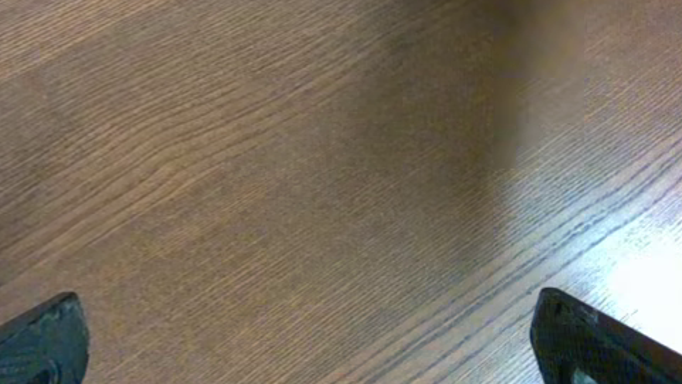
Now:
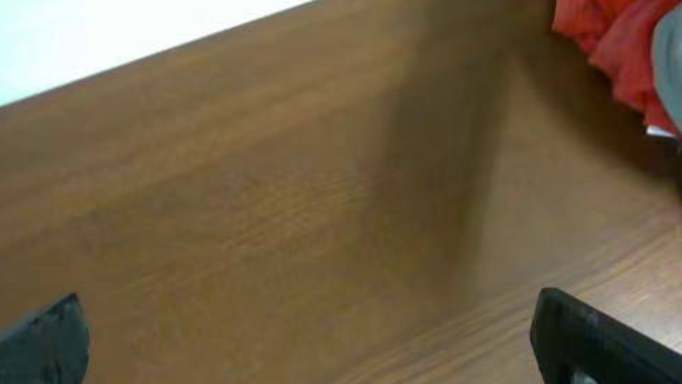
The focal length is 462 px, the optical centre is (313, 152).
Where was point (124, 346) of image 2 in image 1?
out of view
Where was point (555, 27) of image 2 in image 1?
out of view
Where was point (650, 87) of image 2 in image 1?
out of view
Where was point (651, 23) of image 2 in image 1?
out of view
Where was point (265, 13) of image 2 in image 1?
out of view
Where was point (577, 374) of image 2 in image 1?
on the gripper
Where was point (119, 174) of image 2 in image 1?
out of view
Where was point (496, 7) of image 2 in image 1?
out of view
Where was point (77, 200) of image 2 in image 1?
out of view
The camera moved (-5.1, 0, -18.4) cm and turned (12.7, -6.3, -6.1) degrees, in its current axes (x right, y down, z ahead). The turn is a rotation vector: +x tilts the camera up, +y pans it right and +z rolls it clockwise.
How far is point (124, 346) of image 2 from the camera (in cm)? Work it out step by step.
Same point in image 1: out of view, so can't triangulate
Depth ≈ 38.3 cm
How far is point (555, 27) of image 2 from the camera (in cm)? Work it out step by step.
Same point in image 1: out of view, so can't triangulate
Depth ≈ 55.7 cm
